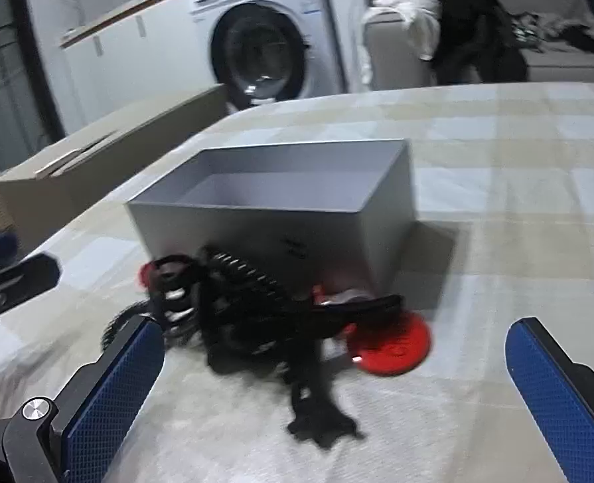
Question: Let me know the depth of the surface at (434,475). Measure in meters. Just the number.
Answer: 0.135

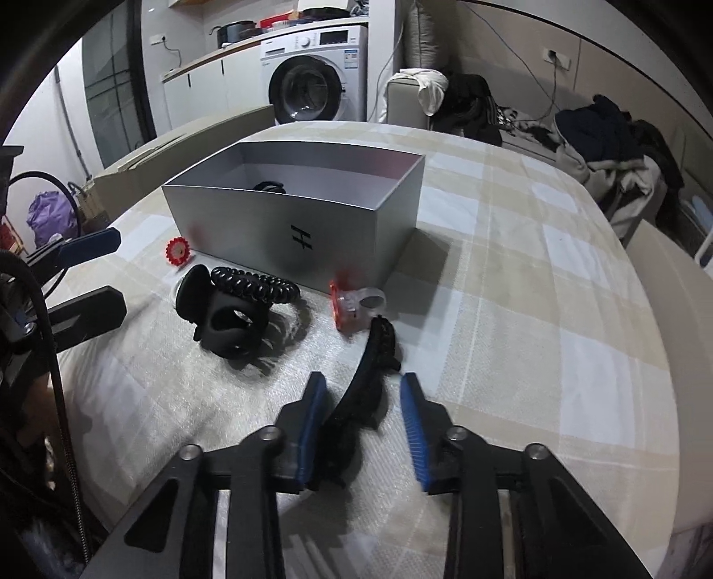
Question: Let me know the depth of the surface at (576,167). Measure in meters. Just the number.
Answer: 0.717

